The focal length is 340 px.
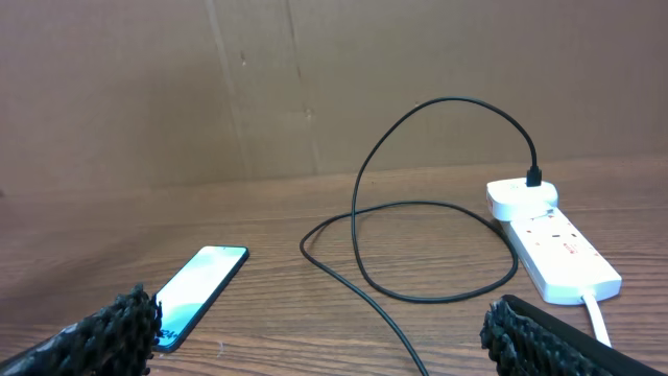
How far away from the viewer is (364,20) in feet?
1.760

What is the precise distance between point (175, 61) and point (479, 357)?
0.650m

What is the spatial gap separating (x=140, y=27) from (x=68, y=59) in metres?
0.182

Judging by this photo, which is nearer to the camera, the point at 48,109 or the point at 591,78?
the point at 591,78

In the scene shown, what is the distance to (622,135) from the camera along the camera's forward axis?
1.760ft

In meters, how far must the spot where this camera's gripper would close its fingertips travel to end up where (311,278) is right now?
0.305

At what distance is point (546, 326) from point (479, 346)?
24.1cm

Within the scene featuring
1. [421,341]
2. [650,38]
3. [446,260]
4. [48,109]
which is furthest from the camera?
[48,109]

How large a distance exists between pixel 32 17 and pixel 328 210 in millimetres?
672

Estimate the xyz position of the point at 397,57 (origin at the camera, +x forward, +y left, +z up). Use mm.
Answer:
(551, -108, 209)

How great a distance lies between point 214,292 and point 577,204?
0.468m

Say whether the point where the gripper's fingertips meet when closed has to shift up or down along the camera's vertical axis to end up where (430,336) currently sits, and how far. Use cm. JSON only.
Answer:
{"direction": "down", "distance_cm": 9.7}

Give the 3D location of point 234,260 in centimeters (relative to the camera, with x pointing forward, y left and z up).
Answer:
(42.9, 12.2, -9.4)

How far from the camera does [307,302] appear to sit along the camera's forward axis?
1.171 feet

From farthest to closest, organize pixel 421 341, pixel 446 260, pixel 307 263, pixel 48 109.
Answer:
pixel 48 109 → pixel 307 263 → pixel 446 260 → pixel 421 341

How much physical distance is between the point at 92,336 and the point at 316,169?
0.595 m

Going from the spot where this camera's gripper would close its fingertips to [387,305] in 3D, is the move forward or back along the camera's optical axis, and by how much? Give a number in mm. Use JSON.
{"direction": "forward", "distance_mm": 240}

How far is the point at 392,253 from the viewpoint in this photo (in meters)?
0.409

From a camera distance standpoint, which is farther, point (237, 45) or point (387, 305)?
point (237, 45)

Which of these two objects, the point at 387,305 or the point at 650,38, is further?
the point at 650,38

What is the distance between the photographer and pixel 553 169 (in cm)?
53.4

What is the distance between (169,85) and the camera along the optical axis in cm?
64.2

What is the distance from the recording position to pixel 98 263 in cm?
49.0

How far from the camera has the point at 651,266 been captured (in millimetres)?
327

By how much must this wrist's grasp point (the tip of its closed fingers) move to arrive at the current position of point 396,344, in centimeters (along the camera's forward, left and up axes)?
(20.0, -5.7, -10.3)

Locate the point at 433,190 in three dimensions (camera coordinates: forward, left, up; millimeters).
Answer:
(531, -161, -6)

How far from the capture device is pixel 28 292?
0.452 metres
